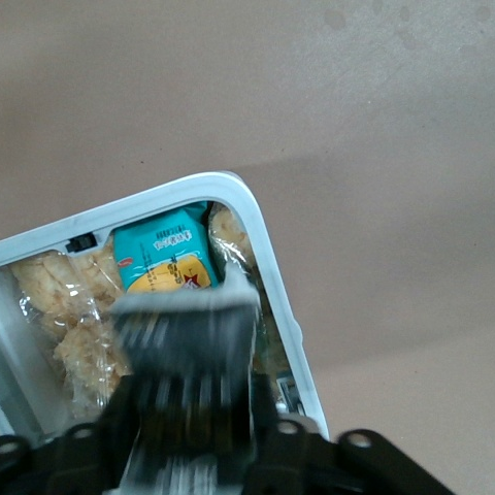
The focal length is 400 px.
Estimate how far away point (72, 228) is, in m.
0.171
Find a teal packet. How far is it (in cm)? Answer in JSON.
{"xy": [162, 259], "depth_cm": 18.3}
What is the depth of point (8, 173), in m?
0.281
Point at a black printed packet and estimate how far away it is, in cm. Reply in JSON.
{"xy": [189, 341], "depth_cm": 14.9}
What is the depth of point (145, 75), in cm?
26.0
